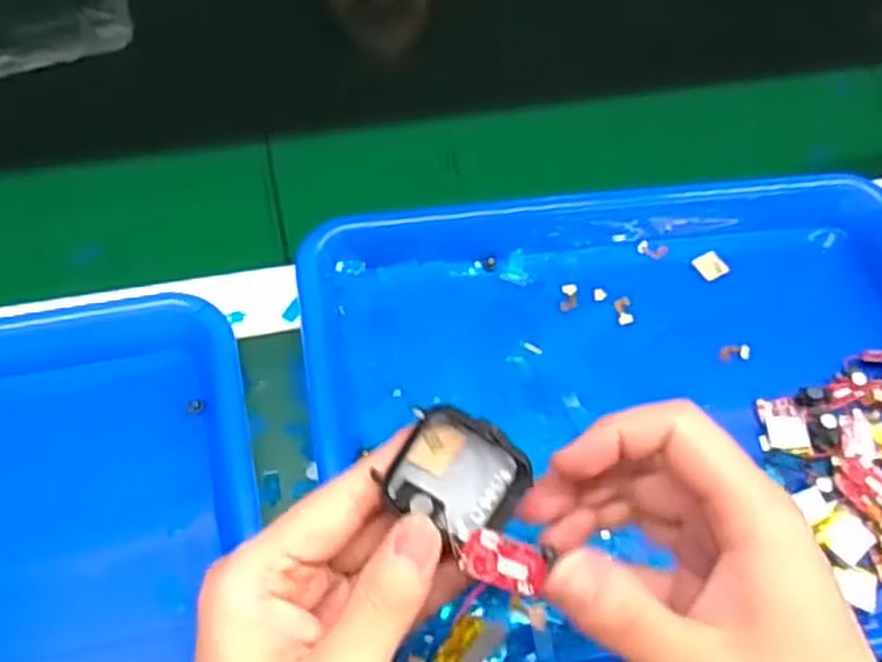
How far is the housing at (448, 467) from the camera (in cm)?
26.2
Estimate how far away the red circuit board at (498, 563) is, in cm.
26.1
